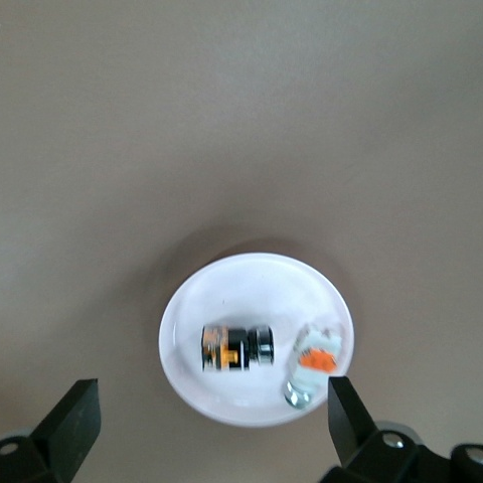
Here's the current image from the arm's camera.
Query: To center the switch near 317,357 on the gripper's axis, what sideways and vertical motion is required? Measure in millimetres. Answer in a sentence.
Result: In the tool frame, pointing the fingers straight at the switch near 317,357 calls for a shift of 86 millimetres to the right and 70 millimetres down.
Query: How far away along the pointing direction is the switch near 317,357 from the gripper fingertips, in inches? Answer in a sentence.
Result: The forward distance from the fingertips along the gripper's axis to the switch near 317,357 is 7.6 inches.
